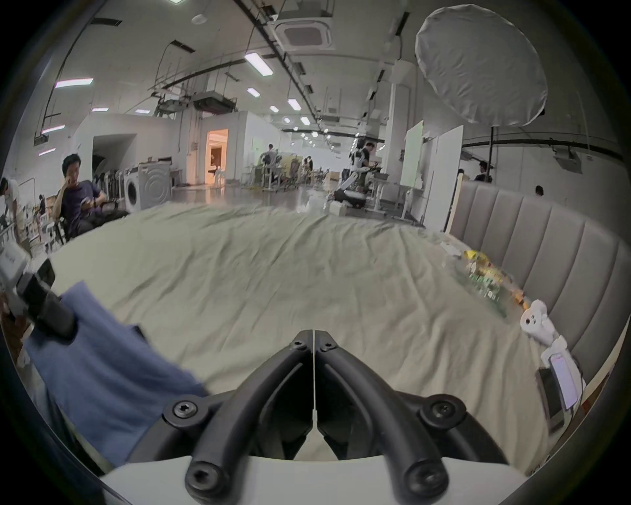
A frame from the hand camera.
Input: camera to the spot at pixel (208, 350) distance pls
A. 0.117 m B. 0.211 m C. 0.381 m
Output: B
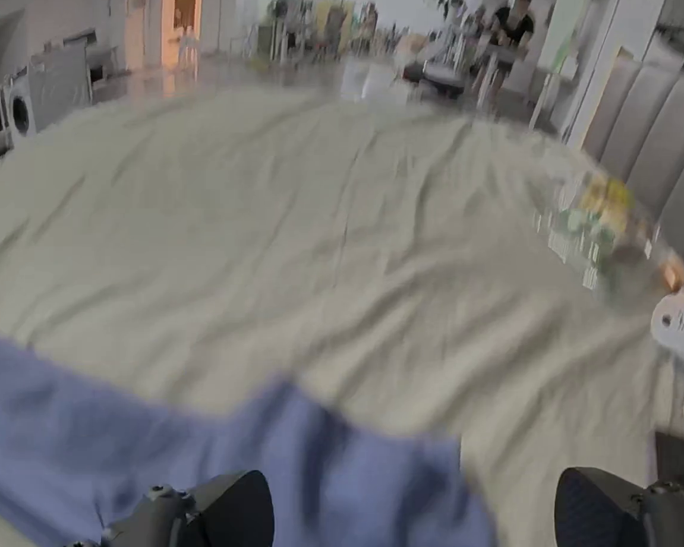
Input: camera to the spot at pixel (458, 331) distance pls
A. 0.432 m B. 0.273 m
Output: B
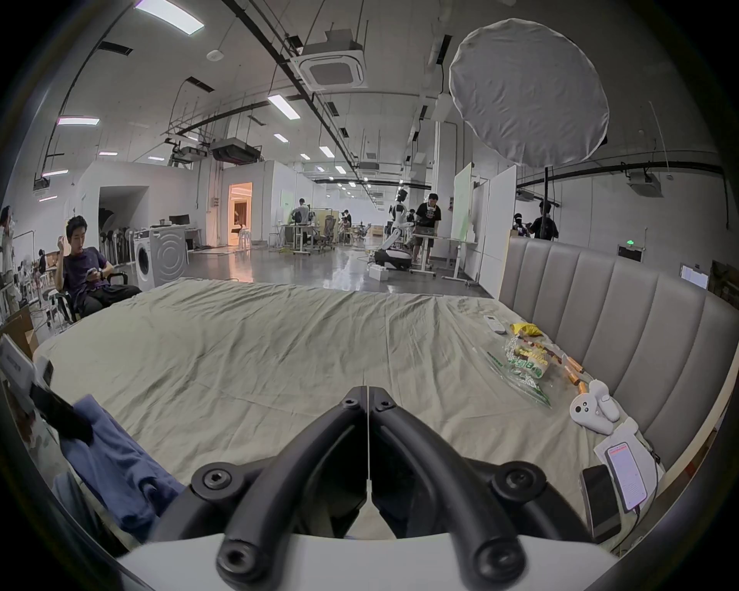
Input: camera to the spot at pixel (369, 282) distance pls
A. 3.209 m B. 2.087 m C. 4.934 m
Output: A
